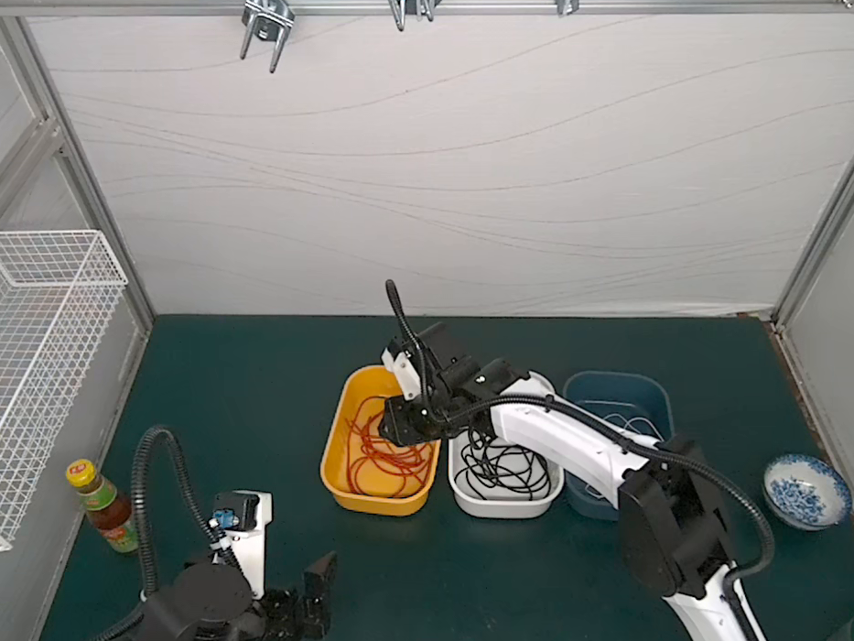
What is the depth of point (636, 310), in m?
1.27
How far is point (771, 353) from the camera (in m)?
1.20
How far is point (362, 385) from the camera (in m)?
1.06
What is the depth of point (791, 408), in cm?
111.8
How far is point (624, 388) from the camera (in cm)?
104.8
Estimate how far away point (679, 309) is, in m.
1.26
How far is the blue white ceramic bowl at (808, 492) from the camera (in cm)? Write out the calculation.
Real span ≈ 10.9 cm
Edge pixels: (808, 455), (808, 530)
Span in pixels = 530 - 455 = 75 px
Focal length ≈ 670 px
Distance = focal length · real span / span in pixels = 670 · 10.9 / 75 = 97.4 cm
